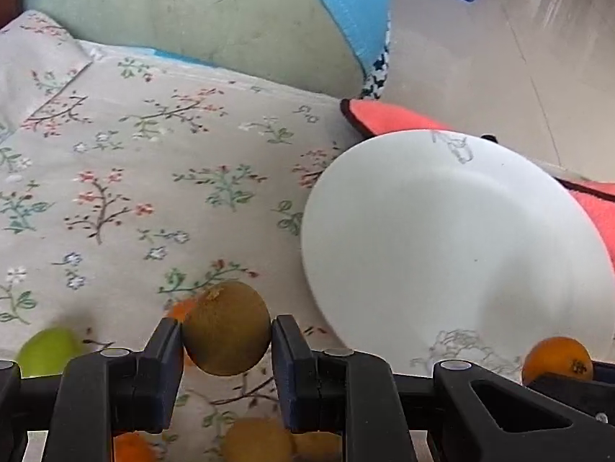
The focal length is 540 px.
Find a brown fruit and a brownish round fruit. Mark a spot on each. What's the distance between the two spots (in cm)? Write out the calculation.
Brown fruit: pixel (317, 445), depth ~ 20.3 cm
Brownish round fruit: pixel (229, 321), depth ~ 13.9 cm
Difference across the image ~ 7.7 cm
Depth difference = 20.3 - 13.9 = 6.4 cm
Distance = sqrt(difference across the image**2 + depth difference**2) = sqrt(7.7**2 + 6.4**2) = 10.0 cm
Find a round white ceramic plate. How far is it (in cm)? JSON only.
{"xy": [441, 247], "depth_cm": 30.6}
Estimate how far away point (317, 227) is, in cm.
30.1
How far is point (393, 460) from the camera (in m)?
0.07
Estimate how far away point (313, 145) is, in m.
0.38
